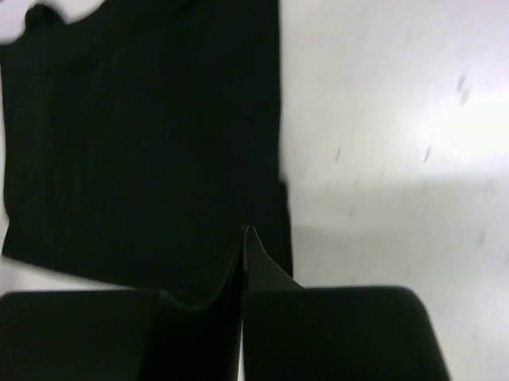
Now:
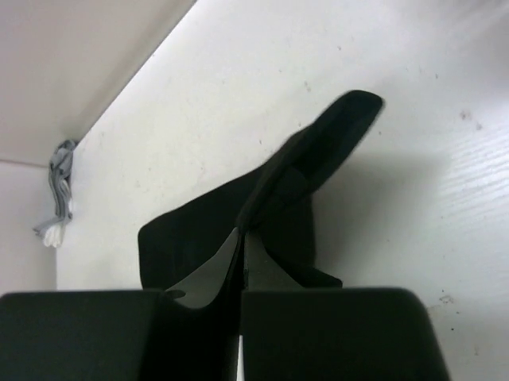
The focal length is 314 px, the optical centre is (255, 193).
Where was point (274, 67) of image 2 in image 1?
[399, 27]
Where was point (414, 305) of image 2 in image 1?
on the gripper
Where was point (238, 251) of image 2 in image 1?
on the gripper
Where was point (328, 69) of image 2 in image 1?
out of view
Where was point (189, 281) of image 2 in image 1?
on the gripper
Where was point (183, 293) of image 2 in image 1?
on the gripper
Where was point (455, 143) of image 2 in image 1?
out of view
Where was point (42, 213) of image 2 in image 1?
out of view
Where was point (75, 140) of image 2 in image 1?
out of view
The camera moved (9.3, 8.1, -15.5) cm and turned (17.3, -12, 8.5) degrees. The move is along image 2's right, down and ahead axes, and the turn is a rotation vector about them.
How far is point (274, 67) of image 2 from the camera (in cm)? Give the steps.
Match in image 1: (399, 27)
Lens distortion: small
Without the rotation = (399, 27) rotated by (-17.3, 12, -8.5) degrees = (444, 100)
Disparity in x = 444 - 274 = 170 px
Pixels from centre = 444 - 255 = 189 px
Depth = (focal length × move right - pixels from centre × move ahead) / disparity = (314 × 9.3 - 189 × (-15.5)) / 170 = (2920.2 - (-2929.5)) / 170 = 5849.7 / 170 = 34.4 cm
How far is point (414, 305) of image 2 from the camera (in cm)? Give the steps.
Match in image 1: it moves with the camera, so can't triangulate
Estimated depth ≈ 3.3 cm
